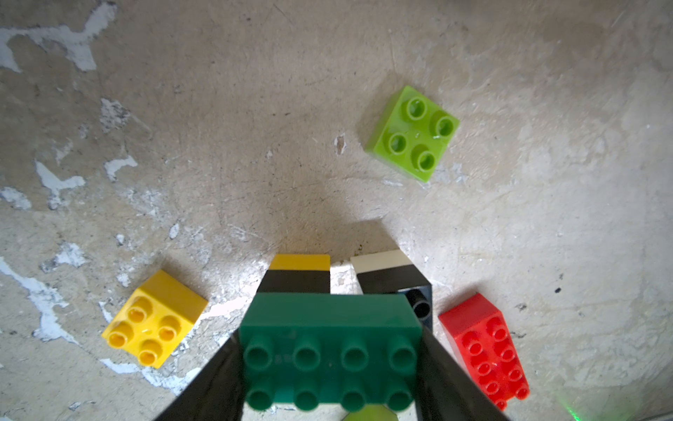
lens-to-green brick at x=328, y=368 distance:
0.081 m
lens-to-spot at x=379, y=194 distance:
0.136 m
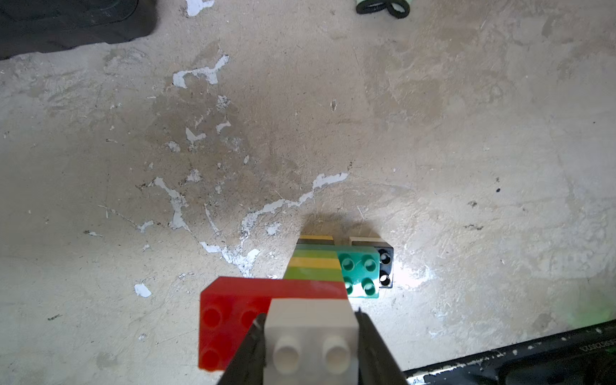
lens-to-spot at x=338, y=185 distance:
0.236 m
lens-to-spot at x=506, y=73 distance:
0.230 m
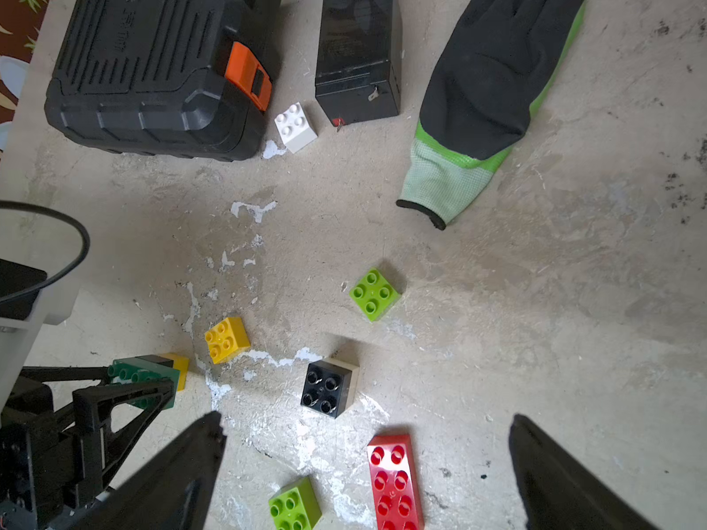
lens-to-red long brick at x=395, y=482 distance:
0.222 m
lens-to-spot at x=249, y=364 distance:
0.304 m
